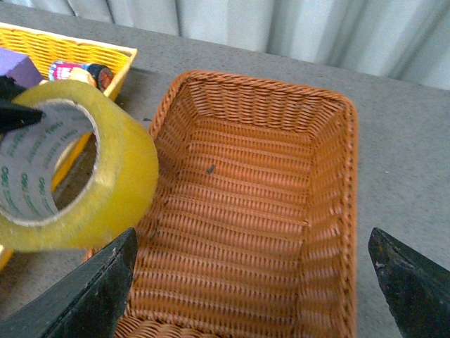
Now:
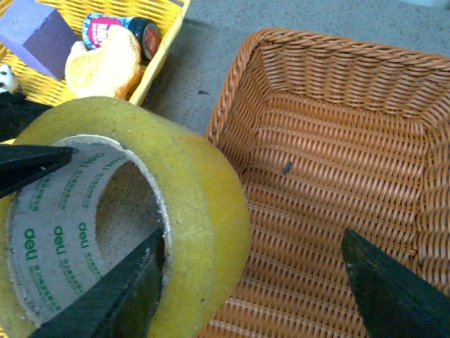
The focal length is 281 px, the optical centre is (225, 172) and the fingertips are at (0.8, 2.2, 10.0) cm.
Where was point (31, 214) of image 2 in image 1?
[7, 157]
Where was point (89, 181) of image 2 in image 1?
[50, 147]
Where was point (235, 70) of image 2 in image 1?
[167, 97]
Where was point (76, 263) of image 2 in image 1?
[35, 201]
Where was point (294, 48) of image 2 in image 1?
[212, 84]
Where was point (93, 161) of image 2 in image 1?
[54, 129]
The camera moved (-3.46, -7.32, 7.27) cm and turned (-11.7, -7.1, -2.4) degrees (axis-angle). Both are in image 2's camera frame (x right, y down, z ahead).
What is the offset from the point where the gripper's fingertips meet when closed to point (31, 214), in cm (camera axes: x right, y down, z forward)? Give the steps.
Match in image 1: (7, 157)
Lens distortion: small
Without the rotation = (7, 157) rotated by (11.7, 7.1, 2.4) degrees = (54, 94)
Disparity in y = 94 - 214 = -120 px
Pixels from centre = 94 - 172 = -78 px
Depth = (focal length * move down - pixels from centre * move ahead) / disparity = (281 * (-7.32) - (-78) * 7.27) / (-120) = (-2056.92 - (-567.06)) / (-120) = -1489.86 / (-120) = 12.4 cm
Right of the camera = (x - centre x) * depth / focal length = (31 - 225) * 12.4 / 281 = -8.6 cm
Down from the camera = (y - centre y) * depth / focal length = (214 - 172) * 12.4 / 281 = 1.9 cm
Offset = (right, down, depth) - fingertips = (-8.6, 1.9, 12.4) - (0.8, 2.2, 10.0) = (-9.4, -0.3, 2.4) cm
Between the fingers? no
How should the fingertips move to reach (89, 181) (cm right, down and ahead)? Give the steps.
Match in image 1: (50, 147)
Lens distortion: small
Without the rotation = (50, 147) rotated by (11.7, 7.1, 2.4) degrees = (92, 84)
Disparity in y = 84 - 181 = -97 px
Pixels from centre = 84 - 172 = -88 px
Depth = (focal length * move down - pixels from centre * move ahead) / disparity = (281 * (-7.32) - (-88) * 7.27) / (-97) = (-2056.92 - (-639.76)) / (-97) = -1417.16 / (-97) = 14.6 cm
Right of the camera = (x - centre x) * depth / focal length = (89 - 225) * 14.6 / 281 = -7.1 cm
Down from the camera = (y - centre y) * depth / focal length = (181 - 172) * 14.6 / 281 = 0.5 cm
Offset = (right, down, depth) - fingertips = (-7.1, 0.5, 14.6) - (0.8, 2.2, 10.0) = (-7.9, -1.7, 4.6) cm
Between the fingers? no
